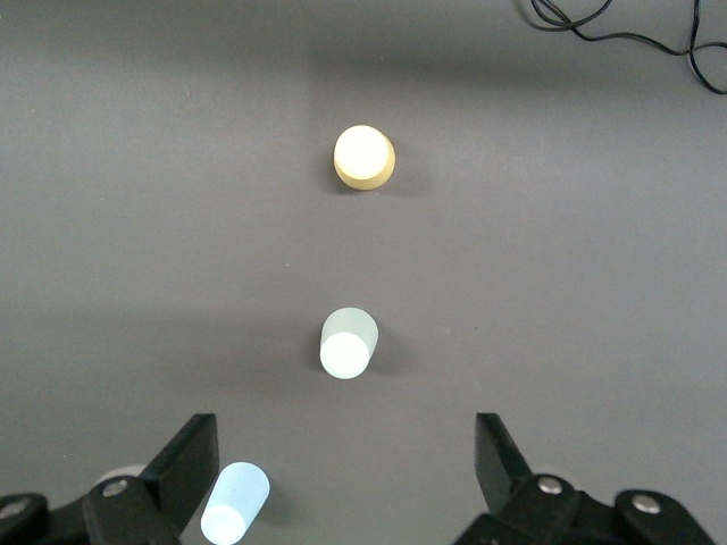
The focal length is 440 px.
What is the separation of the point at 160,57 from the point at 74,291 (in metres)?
0.33

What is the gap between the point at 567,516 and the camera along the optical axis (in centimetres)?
9.4

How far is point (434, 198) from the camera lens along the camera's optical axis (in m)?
0.56

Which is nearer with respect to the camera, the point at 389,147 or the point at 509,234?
the point at 389,147

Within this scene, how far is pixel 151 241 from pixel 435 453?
1.583ft

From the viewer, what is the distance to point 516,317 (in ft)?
1.89

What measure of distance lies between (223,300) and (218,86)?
0.891 feet

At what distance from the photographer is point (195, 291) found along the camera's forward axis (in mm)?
586

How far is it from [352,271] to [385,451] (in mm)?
259

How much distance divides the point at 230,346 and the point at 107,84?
0.37 meters

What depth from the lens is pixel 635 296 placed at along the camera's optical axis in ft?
1.86

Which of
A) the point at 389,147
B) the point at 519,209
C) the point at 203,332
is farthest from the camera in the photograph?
the point at 203,332

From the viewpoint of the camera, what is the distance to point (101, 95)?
0.55 m

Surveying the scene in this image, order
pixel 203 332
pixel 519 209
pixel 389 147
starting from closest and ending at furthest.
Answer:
pixel 389 147
pixel 519 209
pixel 203 332

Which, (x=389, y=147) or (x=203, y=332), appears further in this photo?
(x=203, y=332)

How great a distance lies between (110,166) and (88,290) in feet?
0.56

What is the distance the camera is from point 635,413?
1.946ft

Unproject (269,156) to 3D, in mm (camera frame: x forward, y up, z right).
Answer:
(554, 149, -122)

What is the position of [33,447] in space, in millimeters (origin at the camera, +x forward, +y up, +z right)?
(633, -253, -484)

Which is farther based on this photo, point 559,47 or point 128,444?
point 128,444

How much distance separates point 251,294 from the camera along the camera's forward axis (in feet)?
1.92

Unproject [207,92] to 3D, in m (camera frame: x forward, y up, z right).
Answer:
(0.544, 0.227, -0.198)

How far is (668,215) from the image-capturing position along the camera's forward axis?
0.55 metres
